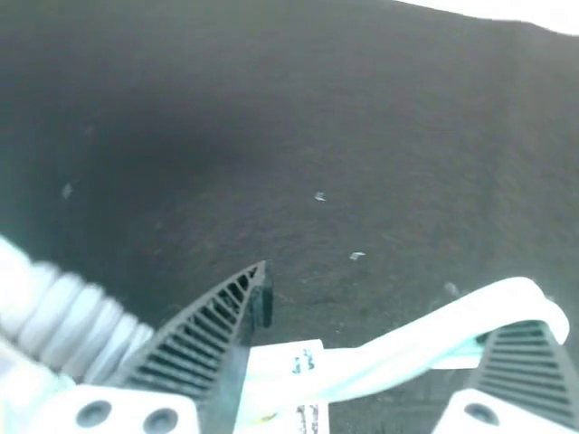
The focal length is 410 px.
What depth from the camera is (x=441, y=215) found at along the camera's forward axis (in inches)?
12.00

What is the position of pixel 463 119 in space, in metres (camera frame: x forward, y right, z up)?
(0.323, 0.138, 0.070)

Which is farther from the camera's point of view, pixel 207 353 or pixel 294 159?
pixel 294 159

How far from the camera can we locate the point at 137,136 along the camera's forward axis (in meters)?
0.329

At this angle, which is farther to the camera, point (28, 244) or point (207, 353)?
point (28, 244)

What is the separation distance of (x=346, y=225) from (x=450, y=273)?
0.267 feet

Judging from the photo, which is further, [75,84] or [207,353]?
[75,84]

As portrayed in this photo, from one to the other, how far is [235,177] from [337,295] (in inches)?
4.62

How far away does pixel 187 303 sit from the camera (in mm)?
295

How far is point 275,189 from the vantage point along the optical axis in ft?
1.030

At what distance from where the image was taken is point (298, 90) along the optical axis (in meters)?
0.334

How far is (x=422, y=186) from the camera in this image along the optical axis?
311 millimetres

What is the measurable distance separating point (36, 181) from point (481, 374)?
0.339 metres

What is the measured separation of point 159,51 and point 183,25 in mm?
31

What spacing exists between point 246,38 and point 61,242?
0.220 metres

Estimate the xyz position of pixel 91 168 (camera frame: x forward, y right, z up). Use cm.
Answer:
(32.4, -15.3, 3.2)

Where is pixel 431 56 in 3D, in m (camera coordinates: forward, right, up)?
(0.337, 0.118, 0.125)

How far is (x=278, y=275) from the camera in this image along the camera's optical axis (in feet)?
0.977

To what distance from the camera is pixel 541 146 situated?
12.44 inches

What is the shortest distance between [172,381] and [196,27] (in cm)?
33.1

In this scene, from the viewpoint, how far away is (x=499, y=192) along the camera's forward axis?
1.011 feet
